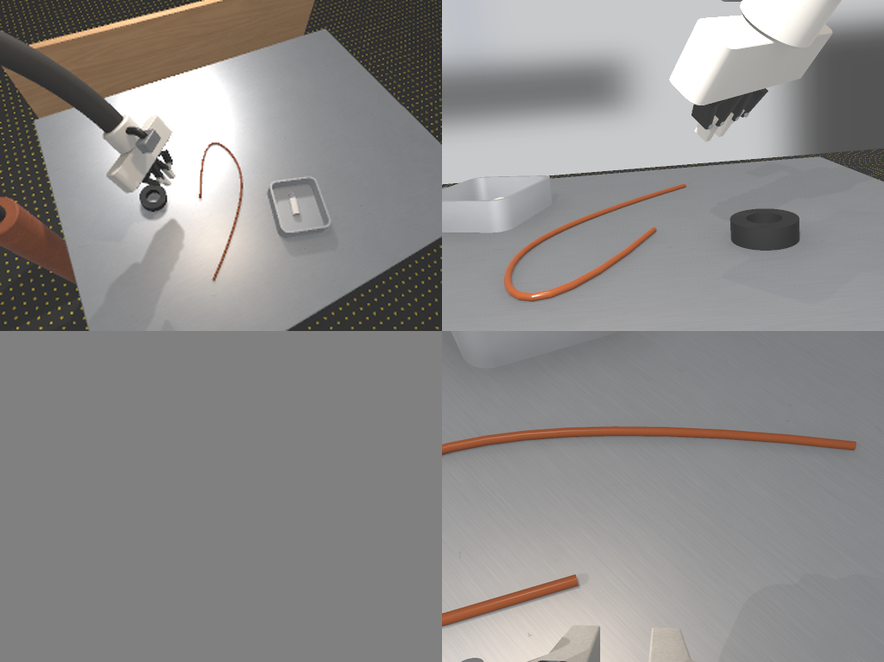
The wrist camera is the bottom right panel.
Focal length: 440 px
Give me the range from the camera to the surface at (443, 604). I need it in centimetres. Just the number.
20.3

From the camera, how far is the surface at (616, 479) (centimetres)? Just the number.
24.7

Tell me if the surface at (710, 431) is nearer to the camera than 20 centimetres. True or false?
false

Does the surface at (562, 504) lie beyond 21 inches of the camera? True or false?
false

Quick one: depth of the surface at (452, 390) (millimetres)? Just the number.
271

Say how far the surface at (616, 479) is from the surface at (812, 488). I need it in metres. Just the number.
0.112

